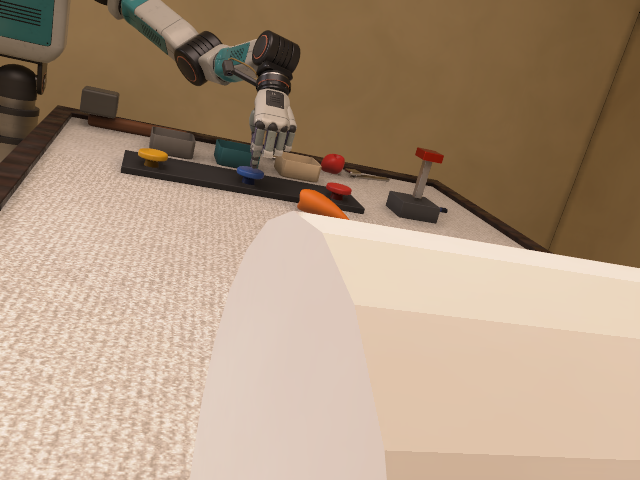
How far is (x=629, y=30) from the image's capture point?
9.347 ft

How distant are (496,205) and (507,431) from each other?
301.9 centimetres

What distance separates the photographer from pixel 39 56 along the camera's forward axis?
59.38 inches

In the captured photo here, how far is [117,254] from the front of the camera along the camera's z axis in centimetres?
71.6

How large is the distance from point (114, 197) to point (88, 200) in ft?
0.158

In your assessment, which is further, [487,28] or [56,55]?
[487,28]

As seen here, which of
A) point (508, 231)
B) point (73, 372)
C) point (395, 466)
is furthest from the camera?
point (508, 231)

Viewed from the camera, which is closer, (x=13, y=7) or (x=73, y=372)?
(x=73, y=372)

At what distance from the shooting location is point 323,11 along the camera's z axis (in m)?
2.479

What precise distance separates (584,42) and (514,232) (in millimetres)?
1923

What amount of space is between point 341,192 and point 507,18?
1.924 m

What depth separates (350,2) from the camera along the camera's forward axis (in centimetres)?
249.2

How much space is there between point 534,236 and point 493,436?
320.5cm

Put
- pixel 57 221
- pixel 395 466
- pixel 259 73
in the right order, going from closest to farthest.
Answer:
pixel 395 466, pixel 57 221, pixel 259 73

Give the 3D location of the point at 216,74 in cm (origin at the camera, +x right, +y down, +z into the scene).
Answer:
(-22.5, -35.9, 130.8)

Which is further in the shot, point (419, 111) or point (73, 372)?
point (419, 111)

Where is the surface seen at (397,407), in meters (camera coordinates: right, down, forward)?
(0.015, 0.033, 0.118)

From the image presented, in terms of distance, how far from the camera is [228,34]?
7.942 feet

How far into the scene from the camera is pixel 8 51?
148.9cm

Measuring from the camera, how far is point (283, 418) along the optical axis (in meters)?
0.172

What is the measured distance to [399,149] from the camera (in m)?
2.778

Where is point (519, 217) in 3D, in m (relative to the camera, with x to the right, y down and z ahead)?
(1.018, -0.115, 3.072)

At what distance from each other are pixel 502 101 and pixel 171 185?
2.163 m
